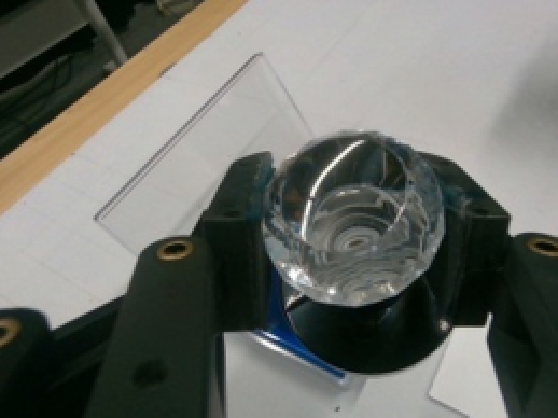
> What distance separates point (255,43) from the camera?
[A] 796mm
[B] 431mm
[B]
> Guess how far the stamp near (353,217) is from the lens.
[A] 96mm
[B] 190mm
[A]
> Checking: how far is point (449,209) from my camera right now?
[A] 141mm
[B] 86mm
[B]
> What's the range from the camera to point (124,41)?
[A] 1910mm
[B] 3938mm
[A]
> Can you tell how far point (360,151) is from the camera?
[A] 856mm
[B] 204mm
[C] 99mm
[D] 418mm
[C]
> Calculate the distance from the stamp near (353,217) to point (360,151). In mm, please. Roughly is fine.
17mm
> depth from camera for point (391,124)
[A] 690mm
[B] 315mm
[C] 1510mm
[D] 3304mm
[B]
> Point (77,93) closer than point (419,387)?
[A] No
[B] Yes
[A]
